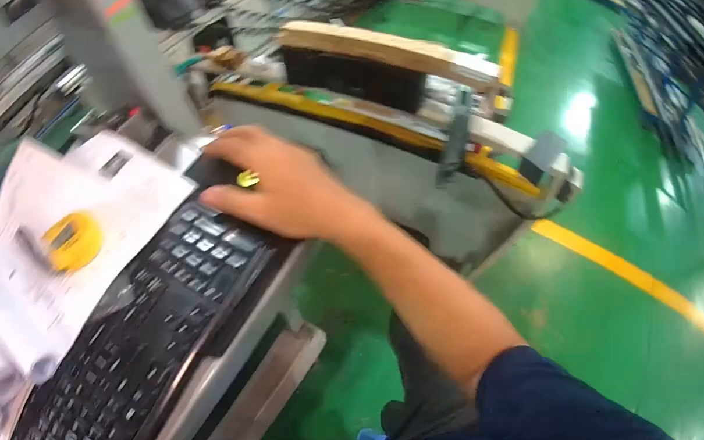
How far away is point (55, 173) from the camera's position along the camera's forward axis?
340mm

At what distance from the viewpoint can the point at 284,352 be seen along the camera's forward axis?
3.822 feet

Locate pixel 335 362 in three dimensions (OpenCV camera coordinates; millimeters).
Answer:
(-49, 538, 1285)

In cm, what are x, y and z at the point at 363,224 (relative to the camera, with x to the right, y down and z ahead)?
(1.1, 0.4, 33.3)

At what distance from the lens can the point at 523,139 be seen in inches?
36.79

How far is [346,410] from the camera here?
1216mm

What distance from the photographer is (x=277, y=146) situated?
346 mm

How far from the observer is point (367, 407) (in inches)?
49.92

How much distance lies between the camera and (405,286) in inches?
13.40

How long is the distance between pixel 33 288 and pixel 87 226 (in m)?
0.102

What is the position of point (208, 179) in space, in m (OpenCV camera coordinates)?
(-0.159, -0.047, 0.377)

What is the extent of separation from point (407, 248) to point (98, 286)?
314 mm

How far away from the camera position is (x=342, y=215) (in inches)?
13.10

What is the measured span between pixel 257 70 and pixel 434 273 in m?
1.061

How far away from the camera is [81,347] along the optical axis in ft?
0.843
